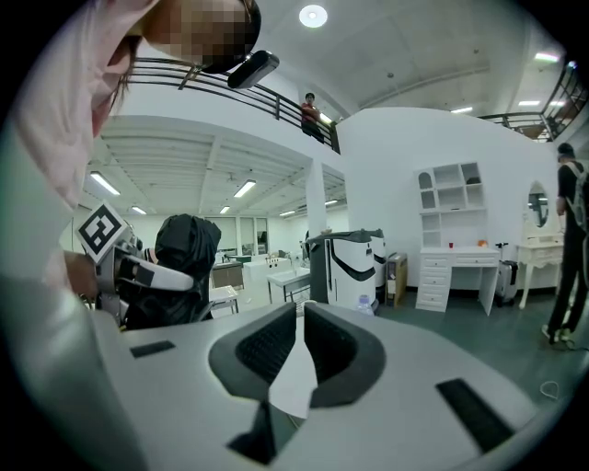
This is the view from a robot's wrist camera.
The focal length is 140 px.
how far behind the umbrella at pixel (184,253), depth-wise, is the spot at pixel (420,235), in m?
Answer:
1.57
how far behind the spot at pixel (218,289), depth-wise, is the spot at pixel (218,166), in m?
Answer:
0.87
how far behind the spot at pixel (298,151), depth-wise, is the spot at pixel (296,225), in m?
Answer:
4.01
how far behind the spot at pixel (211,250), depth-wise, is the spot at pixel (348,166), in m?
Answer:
2.46
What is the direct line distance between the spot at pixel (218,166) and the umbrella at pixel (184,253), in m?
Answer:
2.97
